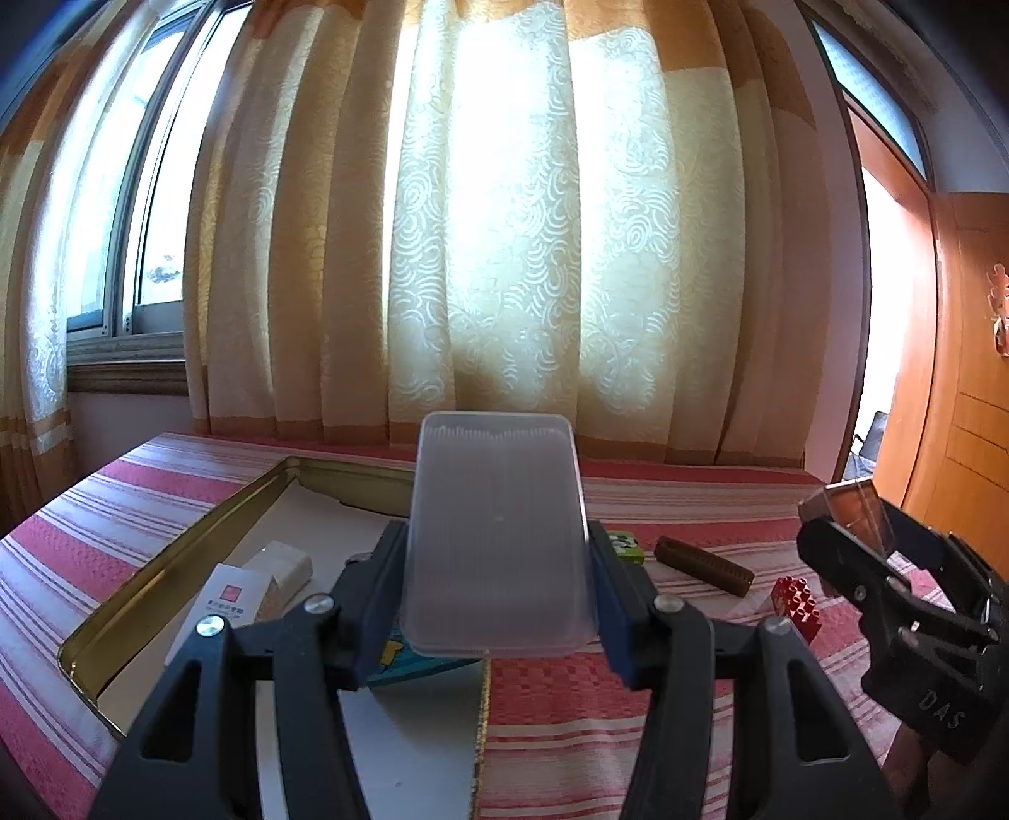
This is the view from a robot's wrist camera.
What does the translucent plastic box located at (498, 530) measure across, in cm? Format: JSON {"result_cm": 5}
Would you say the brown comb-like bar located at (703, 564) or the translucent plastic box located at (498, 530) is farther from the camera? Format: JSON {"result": "brown comb-like bar"}
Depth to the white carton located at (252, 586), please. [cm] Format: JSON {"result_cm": 16}
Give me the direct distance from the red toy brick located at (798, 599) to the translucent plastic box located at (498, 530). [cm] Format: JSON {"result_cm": 28}
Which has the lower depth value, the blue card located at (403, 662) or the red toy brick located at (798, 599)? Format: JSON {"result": "blue card"}
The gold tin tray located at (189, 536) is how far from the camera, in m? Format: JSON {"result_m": 0.18}
